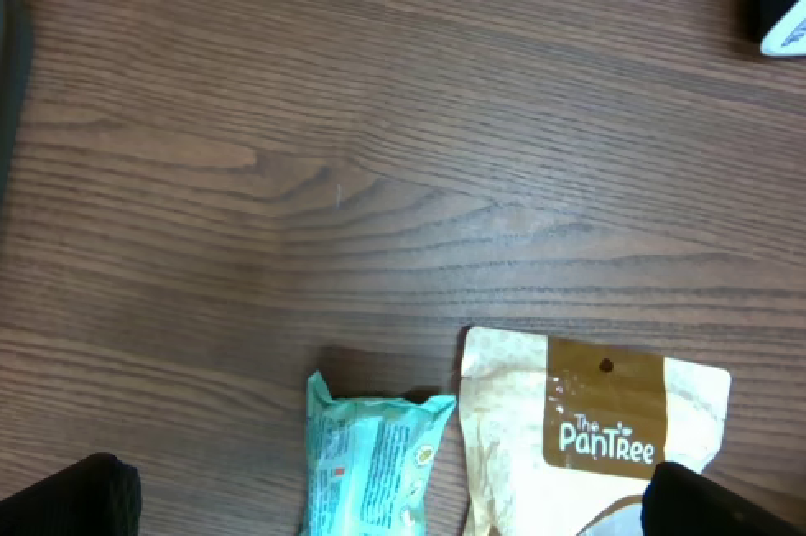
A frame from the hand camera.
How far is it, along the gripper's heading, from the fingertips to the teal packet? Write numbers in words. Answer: fourteen centimetres
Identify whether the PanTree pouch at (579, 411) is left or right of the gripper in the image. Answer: right
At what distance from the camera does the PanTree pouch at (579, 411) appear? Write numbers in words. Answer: twenty-seven centimetres
